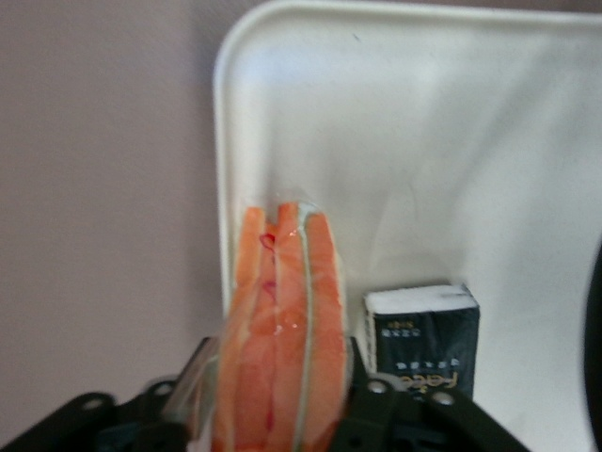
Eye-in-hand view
<question>In gripper-forward terms, how far away is the tray located at (395, 114) from the tips?</question>
<answer>0.022 meters</answer>
<question>Please tell me how far I should go up or down in the end effector's frame to center on the tray located at (395, 114).</question>
<answer>0.102 meters up</answer>
<question>Find: distance between gripper tips and the sandwich located at (282, 320).</question>
<answer>0.036 meters</answer>
<question>Compute the lateral displacement of the tray located at (395, 114) from the center of the fingertips.</question>
<answer>0.050 meters right</answer>
